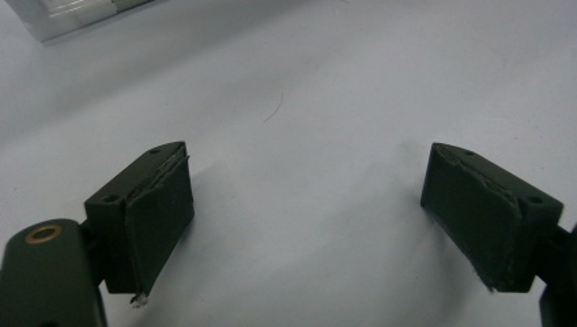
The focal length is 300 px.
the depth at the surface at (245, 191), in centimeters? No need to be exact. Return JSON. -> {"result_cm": 10}
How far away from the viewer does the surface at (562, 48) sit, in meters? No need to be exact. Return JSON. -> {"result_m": 0.14}
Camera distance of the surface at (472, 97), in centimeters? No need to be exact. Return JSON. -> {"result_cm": 12}
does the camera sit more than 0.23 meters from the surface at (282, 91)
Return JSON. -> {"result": false}
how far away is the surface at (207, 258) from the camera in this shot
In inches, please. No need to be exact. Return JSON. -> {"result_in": 4}
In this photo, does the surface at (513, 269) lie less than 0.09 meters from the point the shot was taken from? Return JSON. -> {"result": true}
